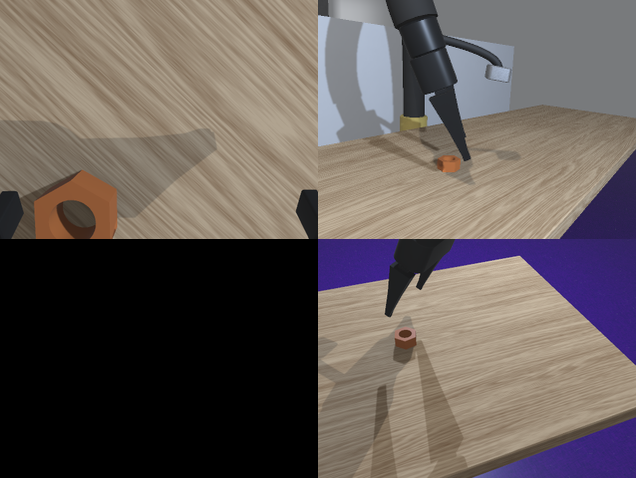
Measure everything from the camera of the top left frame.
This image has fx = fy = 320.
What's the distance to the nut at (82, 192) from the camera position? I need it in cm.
16.3 centimeters
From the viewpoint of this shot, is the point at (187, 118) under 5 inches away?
no
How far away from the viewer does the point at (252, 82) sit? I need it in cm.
17.2 centimeters
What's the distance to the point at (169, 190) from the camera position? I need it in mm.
181 millimeters
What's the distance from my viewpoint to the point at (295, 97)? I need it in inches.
6.8 inches
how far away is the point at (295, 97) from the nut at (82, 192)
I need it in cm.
12.2 centimeters
